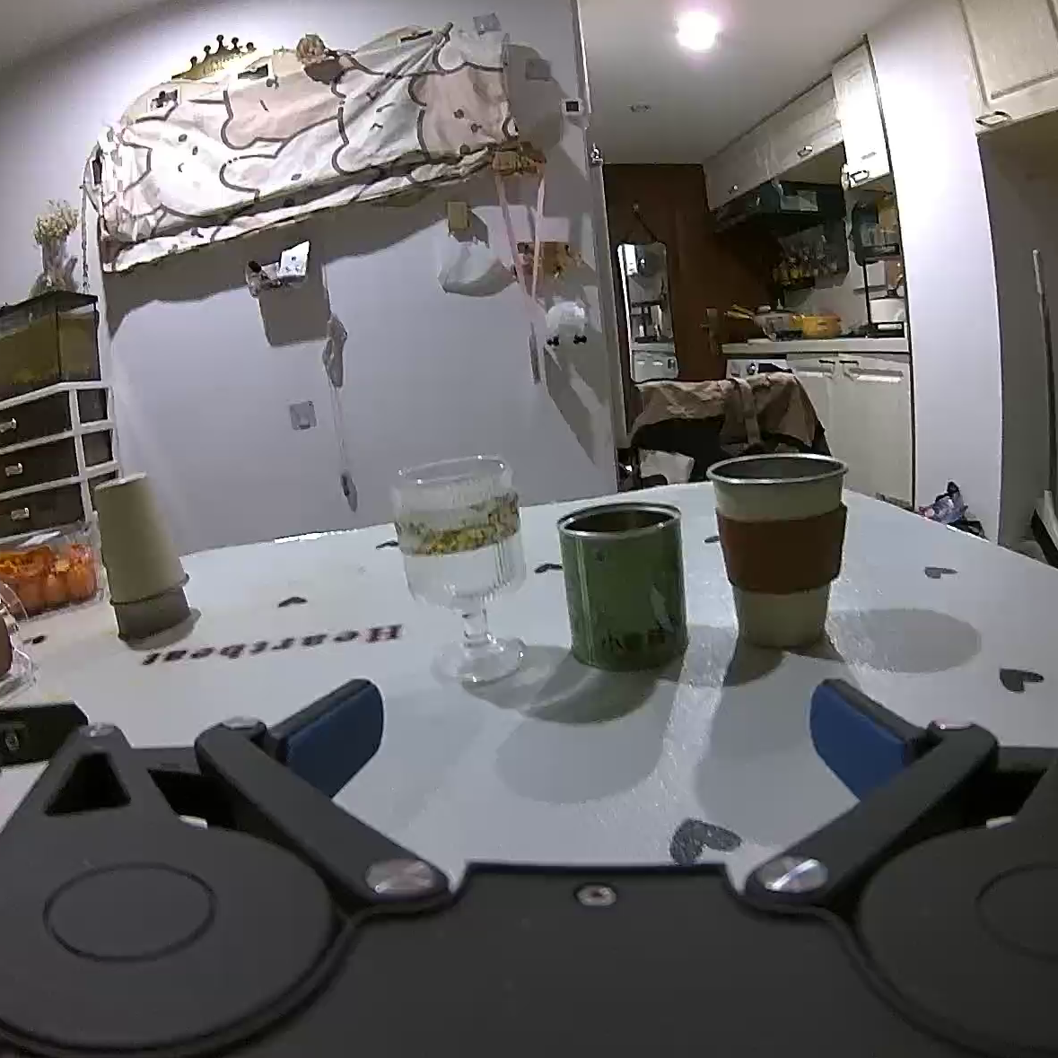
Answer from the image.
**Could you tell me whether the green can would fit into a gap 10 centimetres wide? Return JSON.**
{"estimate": true}

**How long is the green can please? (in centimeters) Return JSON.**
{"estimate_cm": 10}

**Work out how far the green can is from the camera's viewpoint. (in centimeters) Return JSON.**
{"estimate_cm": 36}

